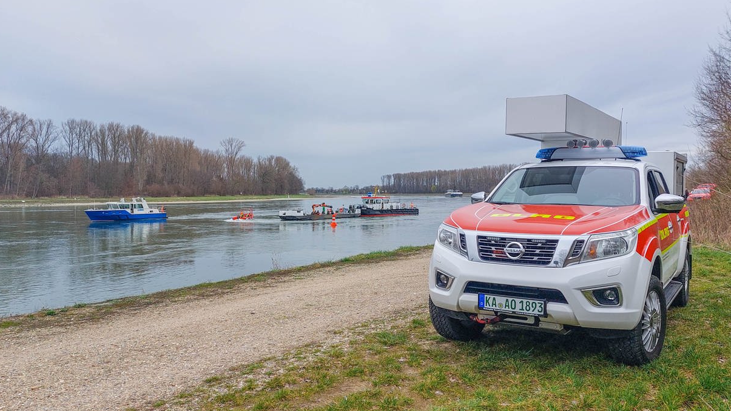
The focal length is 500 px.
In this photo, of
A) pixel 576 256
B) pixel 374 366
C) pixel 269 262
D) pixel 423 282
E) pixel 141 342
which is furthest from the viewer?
pixel 269 262

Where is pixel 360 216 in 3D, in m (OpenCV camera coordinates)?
(-0.66, 1.36, 64.35)

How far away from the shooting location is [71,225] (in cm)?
4441

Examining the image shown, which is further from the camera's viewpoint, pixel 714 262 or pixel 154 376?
pixel 714 262

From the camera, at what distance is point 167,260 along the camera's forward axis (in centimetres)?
2244

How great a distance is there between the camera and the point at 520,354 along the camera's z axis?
491 centimetres

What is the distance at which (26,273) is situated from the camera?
61.3 feet

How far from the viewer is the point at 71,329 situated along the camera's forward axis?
791 centimetres

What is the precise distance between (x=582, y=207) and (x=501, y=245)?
1.15 m

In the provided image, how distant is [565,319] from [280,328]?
3927mm

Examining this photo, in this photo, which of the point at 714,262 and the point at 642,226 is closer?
the point at 642,226

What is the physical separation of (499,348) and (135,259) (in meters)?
21.3

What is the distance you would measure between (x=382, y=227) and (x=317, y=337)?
40553 millimetres

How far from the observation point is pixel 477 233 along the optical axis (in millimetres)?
4515

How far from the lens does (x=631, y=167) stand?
17.7 feet

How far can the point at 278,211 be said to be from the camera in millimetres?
75863

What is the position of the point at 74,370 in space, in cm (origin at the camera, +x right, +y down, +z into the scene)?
(-307, 173, 538)

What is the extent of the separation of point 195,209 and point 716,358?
269ft

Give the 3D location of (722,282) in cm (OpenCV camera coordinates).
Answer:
(632, 136, 864)

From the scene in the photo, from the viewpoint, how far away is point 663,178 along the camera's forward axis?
657 cm

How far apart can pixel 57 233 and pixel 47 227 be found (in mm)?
7318

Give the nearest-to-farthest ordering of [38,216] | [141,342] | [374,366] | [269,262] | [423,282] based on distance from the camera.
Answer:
1. [374,366]
2. [141,342]
3. [423,282]
4. [269,262]
5. [38,216]

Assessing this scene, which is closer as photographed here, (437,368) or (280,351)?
(437,368)
